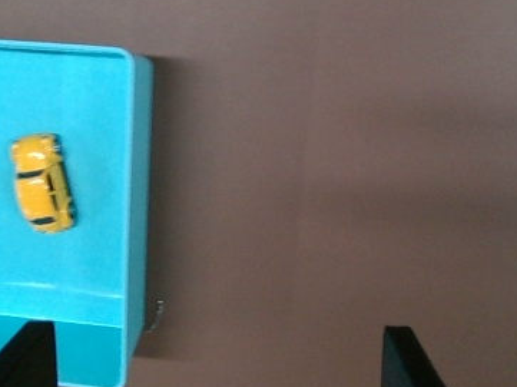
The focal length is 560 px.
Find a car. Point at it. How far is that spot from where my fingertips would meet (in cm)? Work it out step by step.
Where the fingertips would meet: pixel (220, 358), depth ≈ 16.4 cm
Car: pixel (42, 185), depth ≈ 55.7 cm
Forward = object depth − fingertip depth = 55.7 − 16.4 = 39.3 cm
Right of the fingertips ≈ -20.4 cm
Down from the fingertips ≈ -2.5 cm
Total distance = √(forward² + right² + down²) = √(39.3² + (-20.4)² + (-2.5)²) = 44.3 cm
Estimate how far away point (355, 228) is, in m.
0.578
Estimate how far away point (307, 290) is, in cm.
59.3
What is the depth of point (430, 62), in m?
0.543
